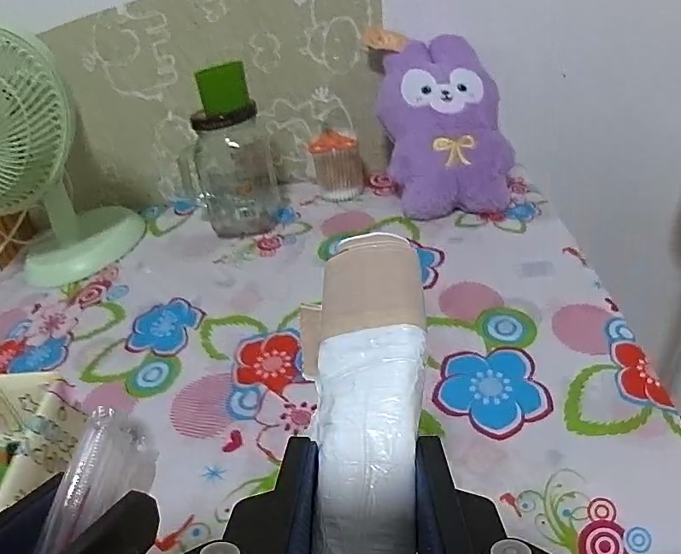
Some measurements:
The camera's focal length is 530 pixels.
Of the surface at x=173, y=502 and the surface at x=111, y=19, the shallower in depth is the surface at x=173, y=502.
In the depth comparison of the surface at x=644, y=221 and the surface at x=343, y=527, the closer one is the surface at x=343, y=527.
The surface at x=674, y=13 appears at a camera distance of 538 mm.
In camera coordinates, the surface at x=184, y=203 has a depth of 691 mm.
